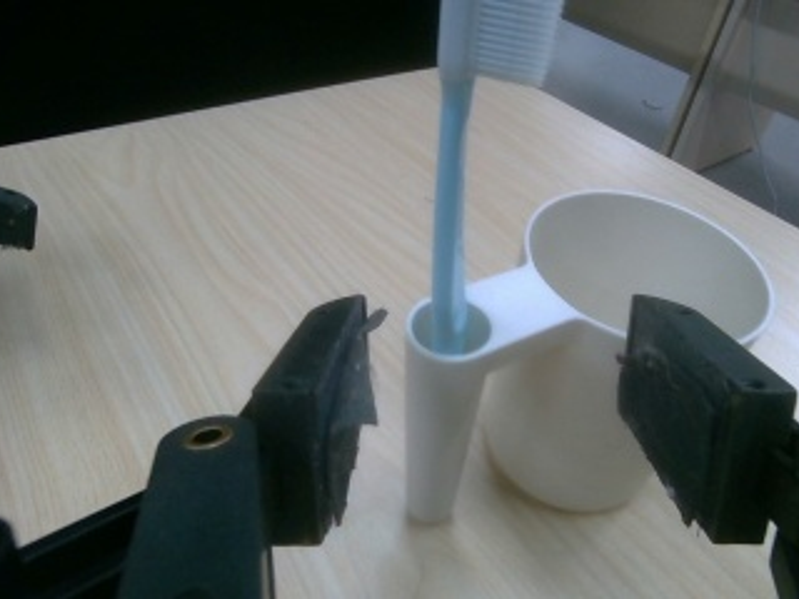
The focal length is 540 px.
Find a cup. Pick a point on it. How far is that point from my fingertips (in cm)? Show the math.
Where the fingertips would meet: pixel (491, 330), depth ~ 11.2 cm
Cup: pixel (615, 243), depth ~ 19.6 cm
Ahead = object depth - fingertip depth = 19.6 - 11.2 = 8.4 cm
Right of the fingertips ~ 5.2 cm
Down from the fingertips ~ -2.7 cm
Distance = sqrt(ahead**2 + right**2 + down**2) = sqrt(8.4**2 + 5.2**2 + (-2.7)**2) = 10.2 cm
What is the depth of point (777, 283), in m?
0.324
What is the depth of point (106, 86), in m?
0.507
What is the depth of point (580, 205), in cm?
18.1
